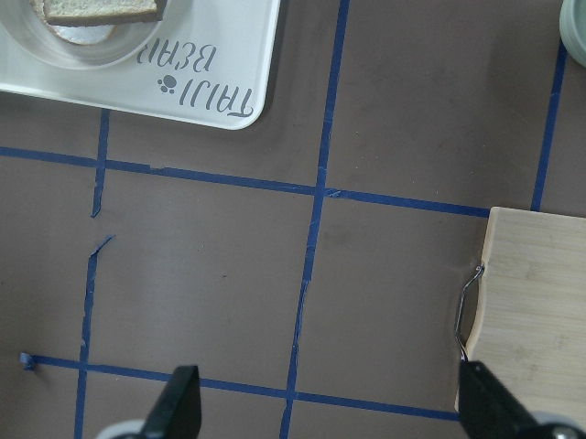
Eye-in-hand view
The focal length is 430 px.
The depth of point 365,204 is 47 cm.
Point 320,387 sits 49 cm from the camera.
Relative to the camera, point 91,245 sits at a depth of 48 cm.
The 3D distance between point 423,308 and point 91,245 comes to 38 cm.
